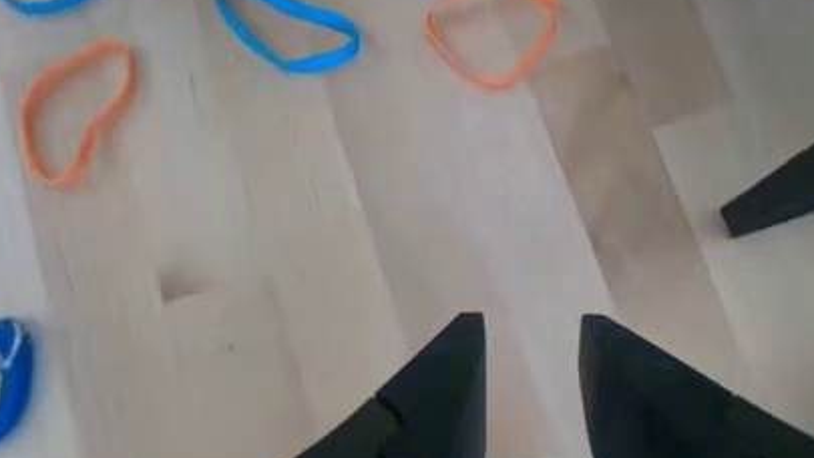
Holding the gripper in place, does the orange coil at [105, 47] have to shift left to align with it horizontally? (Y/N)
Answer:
N
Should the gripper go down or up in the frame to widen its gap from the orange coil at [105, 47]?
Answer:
down
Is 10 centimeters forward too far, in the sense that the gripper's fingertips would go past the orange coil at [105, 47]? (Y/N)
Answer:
N
